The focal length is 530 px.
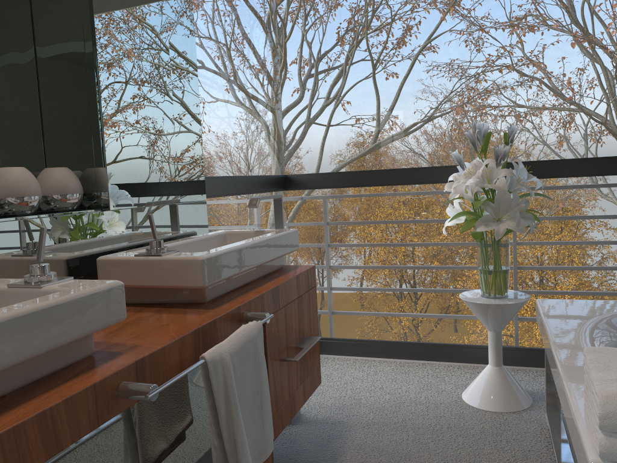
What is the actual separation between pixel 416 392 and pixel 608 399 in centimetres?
169

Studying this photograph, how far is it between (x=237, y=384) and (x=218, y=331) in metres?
0.16

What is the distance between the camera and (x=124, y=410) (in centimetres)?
102

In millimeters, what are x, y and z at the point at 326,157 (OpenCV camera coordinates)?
(189, -705, 5503)

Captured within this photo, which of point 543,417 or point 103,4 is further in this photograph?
point 543,417

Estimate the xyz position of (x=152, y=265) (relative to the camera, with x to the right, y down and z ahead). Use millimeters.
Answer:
(-428, 108, 1469)

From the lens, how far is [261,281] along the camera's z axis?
6.01ft

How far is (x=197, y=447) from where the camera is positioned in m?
1.35

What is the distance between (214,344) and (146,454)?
11.6 inches

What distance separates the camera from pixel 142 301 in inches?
61.4

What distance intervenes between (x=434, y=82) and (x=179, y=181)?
3.42 metres

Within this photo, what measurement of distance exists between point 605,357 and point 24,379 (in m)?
1.16

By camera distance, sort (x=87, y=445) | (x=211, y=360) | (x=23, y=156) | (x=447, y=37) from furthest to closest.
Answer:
(x=447, y=37) → (x=23, y=156) → (x=211, y=360) → (x=87, y=445)

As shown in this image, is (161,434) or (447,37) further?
(447,37)

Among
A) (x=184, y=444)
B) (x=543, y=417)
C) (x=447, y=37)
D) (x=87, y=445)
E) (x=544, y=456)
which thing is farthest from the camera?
(x=447, y=37)

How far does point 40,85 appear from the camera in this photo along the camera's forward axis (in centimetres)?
169

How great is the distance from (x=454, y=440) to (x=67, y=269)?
156 centimetres

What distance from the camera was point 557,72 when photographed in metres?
4.30

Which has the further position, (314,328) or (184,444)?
(314,328)

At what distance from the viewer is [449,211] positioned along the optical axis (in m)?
2.42

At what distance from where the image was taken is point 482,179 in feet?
7.19

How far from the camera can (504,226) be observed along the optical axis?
2199 mm

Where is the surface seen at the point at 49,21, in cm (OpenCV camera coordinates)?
(-80, -63, 166)
